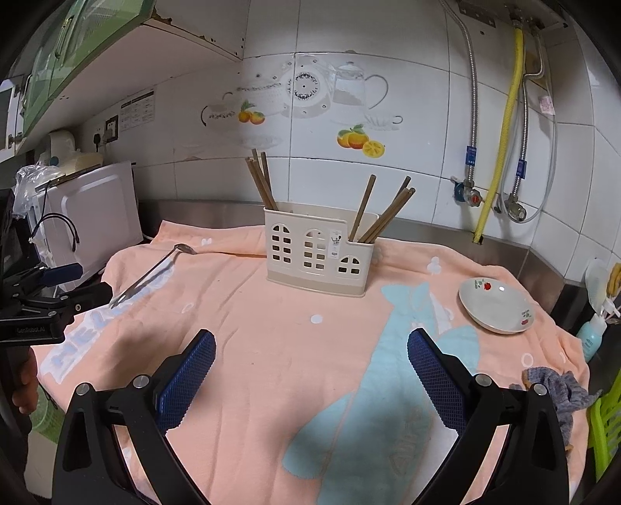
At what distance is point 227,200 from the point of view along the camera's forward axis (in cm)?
54.5

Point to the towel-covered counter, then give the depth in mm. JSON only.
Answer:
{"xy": [271, 349], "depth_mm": 312}

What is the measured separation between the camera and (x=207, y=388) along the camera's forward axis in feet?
0.804

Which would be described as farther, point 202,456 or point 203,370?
point 202,456

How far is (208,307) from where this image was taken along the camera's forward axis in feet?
1.229

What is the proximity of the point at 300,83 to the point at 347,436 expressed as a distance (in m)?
0.592

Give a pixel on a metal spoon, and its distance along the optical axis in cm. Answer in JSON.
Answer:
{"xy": [185, 247], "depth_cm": 49.4}

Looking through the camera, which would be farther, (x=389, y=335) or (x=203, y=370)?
(x=389, y=335)

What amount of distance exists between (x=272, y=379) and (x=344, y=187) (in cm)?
39.5

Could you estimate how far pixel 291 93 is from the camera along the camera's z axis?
16.05 inches

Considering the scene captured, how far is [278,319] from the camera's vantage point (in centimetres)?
36.7

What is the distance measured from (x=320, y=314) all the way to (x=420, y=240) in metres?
0.277

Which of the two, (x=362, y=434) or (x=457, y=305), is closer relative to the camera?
(x=362, y=434)

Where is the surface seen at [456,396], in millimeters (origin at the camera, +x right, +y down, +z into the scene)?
(50, 45, 62)

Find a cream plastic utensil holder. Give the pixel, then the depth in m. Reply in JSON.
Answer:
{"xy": [316, 255], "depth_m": 0.405}

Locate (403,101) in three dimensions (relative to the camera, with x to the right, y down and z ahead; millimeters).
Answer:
(188, -329, 373)

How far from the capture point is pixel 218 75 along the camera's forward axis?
399 mm

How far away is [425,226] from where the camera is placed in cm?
46.9

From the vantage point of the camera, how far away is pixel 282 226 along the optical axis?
0.399m

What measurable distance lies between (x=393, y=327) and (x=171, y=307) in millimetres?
378
